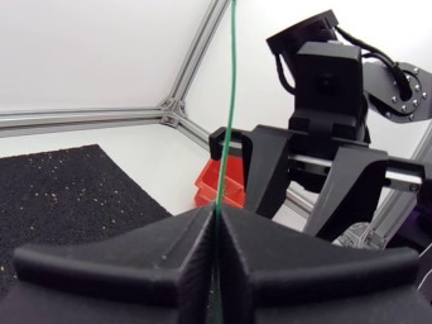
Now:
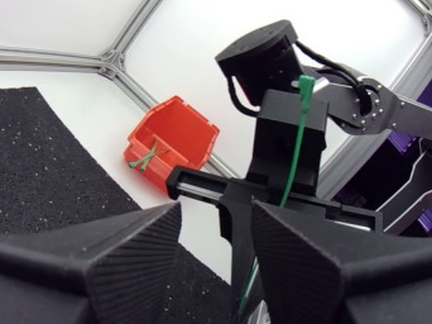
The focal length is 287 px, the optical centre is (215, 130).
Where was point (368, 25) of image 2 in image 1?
[414, 23]
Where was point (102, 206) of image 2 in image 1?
hidden
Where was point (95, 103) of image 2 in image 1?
[160, 152]
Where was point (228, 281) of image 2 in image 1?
hidden
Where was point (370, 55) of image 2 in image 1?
[424, 53]
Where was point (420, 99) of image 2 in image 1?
out of view
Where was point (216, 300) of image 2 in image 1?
out of view
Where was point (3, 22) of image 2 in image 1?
[54, 86]
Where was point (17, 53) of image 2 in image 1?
[74, 114]
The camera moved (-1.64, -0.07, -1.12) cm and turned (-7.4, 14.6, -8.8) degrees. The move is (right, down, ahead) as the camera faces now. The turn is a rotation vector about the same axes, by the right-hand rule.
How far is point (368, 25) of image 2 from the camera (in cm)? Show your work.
In image 1: (414, 23)
Lens distortion: too large to triangulate
Estimated depth ≈ 67.2 cm
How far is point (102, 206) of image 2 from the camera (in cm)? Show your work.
In image 1: hidden, so can't triangulate
Estimated depth ≈ 40.4 cm
